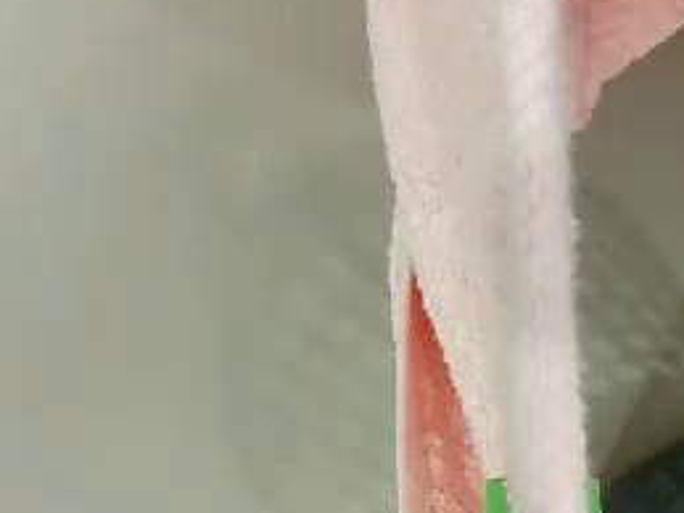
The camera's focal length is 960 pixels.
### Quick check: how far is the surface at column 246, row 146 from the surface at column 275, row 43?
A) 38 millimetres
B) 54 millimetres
B

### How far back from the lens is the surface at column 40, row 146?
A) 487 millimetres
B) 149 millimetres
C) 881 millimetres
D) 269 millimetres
A

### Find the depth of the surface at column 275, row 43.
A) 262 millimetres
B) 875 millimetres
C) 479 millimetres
C

